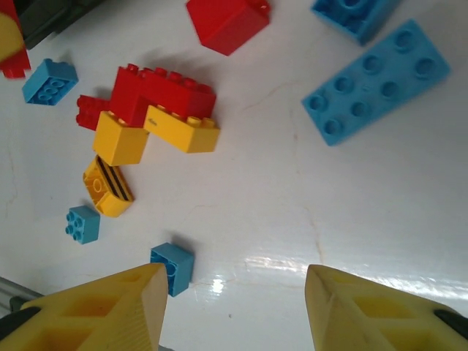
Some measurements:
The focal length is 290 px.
If the gripper must avoid moving toward the blue studded plastic brick @ (x=404, y=65), should it shift left or right in the camera image?
A) right
B) left
Answer: B
To make the blue studded plastic brick @ (x=404, y=65) bump the yellow lego @ (x=192, y=135) by a sideways shove, should the shove go leftward or rightward, as the camera sees it?
A) rightward
B) leftward
Answer: B
Turn the image upside down: which of the yellow lego @ (x=192, y=135) or the blue studded plastic brick @ (x=404, y=65) would now appear lower?
A) the blue studded plastic brick
B) the yellow lego
Answer: A
If someone denied that the yellow lego @ (x=192, y=135) is farther from the camera than the blue studded plastic brick @ (x=404, y=65), would they be wrong or right?
A) right
B) wrong
Answer: B
Which would a tape measure from the camera show a bigger reading for, the yellow lego @ (x=192, y=135) or the blue studded plastic brick @ (x=404, y=65)?
A) the yellow lego
B) the blue studded plastic brick
Answer: A
